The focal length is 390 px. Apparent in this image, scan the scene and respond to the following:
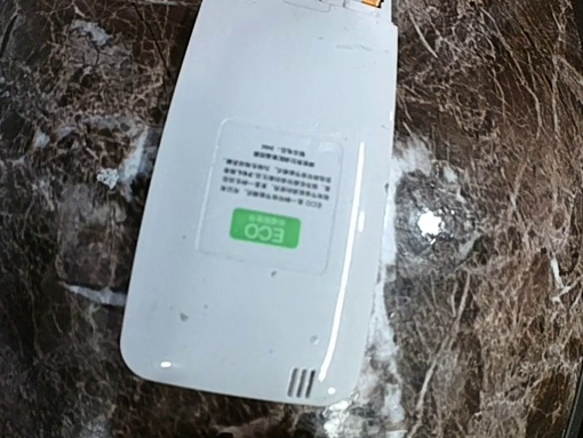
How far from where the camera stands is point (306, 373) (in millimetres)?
81

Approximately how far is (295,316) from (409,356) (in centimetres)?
4.4

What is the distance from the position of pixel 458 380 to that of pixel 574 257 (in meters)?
0.068

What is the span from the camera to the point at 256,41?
0.298 feet

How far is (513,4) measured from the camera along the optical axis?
13.6 cm

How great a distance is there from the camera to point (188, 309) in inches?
3.08

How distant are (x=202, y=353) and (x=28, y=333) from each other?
0.053 metres

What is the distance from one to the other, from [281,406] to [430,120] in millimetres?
95

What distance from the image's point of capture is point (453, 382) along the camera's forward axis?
0.106 meters

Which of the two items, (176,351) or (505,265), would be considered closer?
(176,351)

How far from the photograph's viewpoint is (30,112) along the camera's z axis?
0.307 feet

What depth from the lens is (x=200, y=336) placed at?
78mm

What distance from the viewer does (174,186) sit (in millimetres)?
82

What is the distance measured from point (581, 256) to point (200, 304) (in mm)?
139

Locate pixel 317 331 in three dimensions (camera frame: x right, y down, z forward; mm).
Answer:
(6, 24, 82)

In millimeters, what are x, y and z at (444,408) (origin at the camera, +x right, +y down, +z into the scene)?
(48, 57, 104)

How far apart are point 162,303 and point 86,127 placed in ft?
0.183

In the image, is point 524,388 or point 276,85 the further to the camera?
point 524,388

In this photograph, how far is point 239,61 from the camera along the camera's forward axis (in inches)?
3.51

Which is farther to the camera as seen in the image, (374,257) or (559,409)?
(559,409)

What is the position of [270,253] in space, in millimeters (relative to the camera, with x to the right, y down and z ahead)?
(-4, 7, 83)
